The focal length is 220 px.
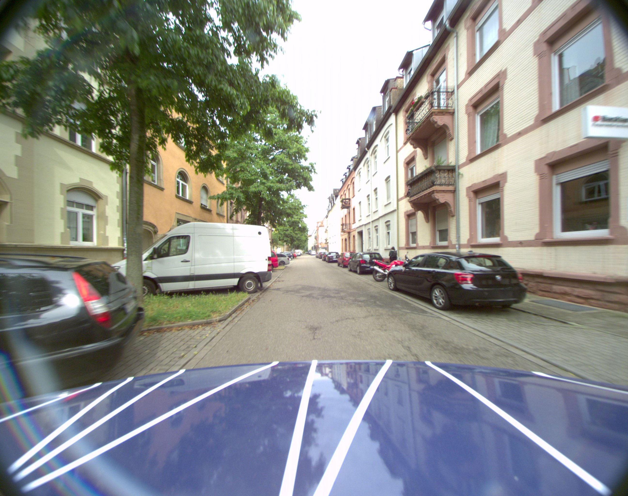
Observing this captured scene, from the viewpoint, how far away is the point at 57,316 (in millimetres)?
2020

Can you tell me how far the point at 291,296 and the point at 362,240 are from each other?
19.9 meters

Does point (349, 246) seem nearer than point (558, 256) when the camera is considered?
No

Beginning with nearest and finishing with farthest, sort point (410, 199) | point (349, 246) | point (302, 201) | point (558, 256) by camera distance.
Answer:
point (558, 256) < point (410, 199) < point (349, 246) < point (302, 201)

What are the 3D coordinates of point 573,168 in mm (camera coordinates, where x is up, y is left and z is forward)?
(2051, -6476, 5537)

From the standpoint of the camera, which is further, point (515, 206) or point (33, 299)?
point (515, 206)

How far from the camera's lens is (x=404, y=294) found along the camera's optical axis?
7.80 m

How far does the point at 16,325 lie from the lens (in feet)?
6.02

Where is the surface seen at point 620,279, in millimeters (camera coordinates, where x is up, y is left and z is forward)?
(-609, -6332, 4579)

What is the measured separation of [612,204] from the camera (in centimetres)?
467

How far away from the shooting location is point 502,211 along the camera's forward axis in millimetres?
7243

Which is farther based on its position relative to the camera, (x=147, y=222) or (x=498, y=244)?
(x=147, y=222)

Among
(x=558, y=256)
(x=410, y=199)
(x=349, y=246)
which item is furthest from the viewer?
(x=349, y=246)

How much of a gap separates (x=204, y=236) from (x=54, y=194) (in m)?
5.14

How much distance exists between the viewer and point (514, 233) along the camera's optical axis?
270 inches

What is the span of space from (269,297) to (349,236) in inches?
981

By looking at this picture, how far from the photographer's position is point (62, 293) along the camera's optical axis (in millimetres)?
2140

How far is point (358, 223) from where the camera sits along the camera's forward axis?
26.3m

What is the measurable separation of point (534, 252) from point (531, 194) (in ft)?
5.51

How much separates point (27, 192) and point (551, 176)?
48.7 feet

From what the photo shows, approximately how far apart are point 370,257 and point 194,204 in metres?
13.7

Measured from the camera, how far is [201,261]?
7.40 meters

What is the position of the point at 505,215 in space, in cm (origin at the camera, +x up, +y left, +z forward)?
(114, -618, 719)
